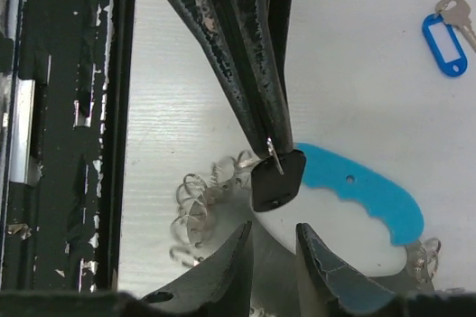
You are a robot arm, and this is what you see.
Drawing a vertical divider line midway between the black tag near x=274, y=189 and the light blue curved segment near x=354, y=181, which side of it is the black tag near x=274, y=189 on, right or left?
Left.
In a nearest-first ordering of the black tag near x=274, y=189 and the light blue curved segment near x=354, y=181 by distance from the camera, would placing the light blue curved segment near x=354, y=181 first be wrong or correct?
Wrong.
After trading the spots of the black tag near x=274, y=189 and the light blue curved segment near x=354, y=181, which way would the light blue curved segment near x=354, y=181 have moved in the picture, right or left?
Left.
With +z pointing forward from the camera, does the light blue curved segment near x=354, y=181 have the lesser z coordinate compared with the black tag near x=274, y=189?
No.
